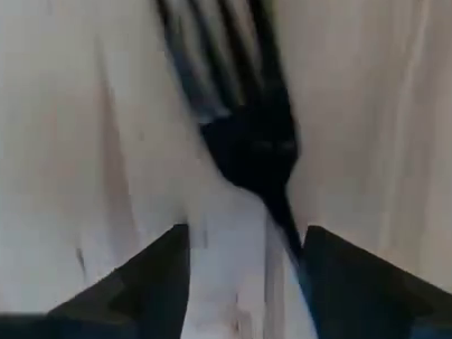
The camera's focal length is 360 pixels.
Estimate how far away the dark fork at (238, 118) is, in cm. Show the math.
Actual size: about 2.5 cm
Endpoints: (200, 128), (289, 105)
Size in pixels = sqrt((289 - 200)^2 + (128 - 105)^2) = 92 px
Depth = focal length * actual size / size in pixels = 360 * 2.5 / 92 = 9.8 cm
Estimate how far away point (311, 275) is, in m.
0.099
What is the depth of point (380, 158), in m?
0.107
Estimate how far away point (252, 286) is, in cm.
11.9
